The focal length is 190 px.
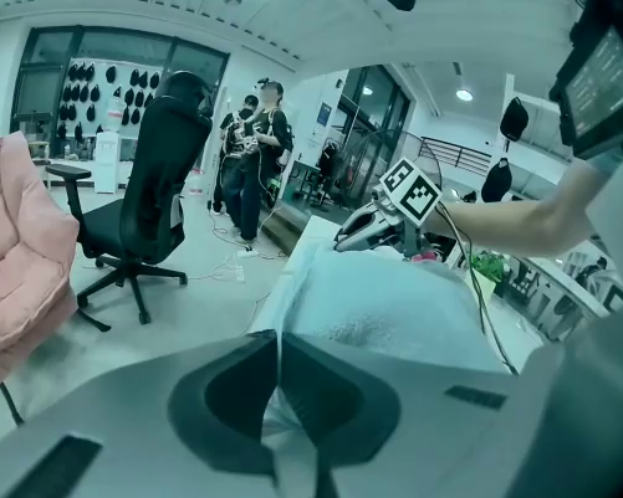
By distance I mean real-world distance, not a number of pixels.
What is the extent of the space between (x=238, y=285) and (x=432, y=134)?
741.6 centimetres

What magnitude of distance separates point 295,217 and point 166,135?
2300mm

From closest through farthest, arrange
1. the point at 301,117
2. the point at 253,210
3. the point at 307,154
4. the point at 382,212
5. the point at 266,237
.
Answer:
the point at 382,212, the point at 253,210, the point at 266,237, the point at 301,117, the point at 307,154

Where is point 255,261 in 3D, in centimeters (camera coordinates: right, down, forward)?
(-50.8, 11.6, 165.7)

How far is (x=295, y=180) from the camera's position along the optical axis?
3.72 metres

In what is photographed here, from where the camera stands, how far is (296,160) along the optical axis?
11.325 ft

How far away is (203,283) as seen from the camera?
1.13m

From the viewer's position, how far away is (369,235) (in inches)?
12.41

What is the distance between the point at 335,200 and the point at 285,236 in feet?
9.25

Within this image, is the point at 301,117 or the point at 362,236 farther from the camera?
the point at 301,117

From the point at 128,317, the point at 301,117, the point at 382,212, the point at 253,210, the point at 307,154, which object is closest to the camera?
the point at 382,212

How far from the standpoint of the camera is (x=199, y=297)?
101.8 cm

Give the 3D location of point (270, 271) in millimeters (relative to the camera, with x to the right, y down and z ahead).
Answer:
(-355, 198, 1604)

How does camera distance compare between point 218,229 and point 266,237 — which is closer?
point 218,229

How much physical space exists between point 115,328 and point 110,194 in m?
2.36

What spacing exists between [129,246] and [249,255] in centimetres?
119.1

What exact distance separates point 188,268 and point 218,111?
2.44 meters

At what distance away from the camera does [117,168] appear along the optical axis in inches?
63.06

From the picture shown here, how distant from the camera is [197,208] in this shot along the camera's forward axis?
7.190ft

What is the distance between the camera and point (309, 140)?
11.686 ft

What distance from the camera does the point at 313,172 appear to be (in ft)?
12.59

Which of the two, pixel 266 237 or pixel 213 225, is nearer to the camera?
pixel 213 225

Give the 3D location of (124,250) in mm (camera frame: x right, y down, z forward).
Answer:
(-720, 10, 517)
